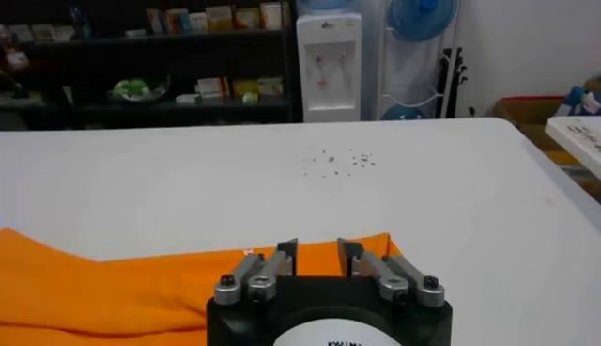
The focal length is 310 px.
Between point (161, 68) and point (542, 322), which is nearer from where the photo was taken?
point (542, 322)

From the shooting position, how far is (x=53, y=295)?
324 millimetres

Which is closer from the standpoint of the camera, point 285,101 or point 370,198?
point 370,198

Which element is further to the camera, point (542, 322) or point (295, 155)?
point (295, 155)

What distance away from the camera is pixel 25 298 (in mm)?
323

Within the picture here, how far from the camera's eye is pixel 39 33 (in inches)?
73.36

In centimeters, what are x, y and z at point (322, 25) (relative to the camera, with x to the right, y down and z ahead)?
(8.3, -66.7, 137.9)

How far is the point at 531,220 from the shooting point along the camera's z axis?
0.362m

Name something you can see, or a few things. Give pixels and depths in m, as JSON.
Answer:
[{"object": "orange T-shirt", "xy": [113, 282], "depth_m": 0.333}]

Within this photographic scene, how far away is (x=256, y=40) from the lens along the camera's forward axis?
5.885 feet

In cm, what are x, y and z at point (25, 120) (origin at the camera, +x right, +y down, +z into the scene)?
(-207.2, -39.7, 227.0)

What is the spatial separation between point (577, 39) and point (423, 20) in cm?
102.2

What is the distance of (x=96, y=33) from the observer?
1.848 meters

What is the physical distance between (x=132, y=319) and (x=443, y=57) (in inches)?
72.55

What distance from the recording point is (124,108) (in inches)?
71.98

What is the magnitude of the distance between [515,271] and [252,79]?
1779 millimetres

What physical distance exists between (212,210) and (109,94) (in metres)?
1.885

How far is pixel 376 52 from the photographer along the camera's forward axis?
1.763 m
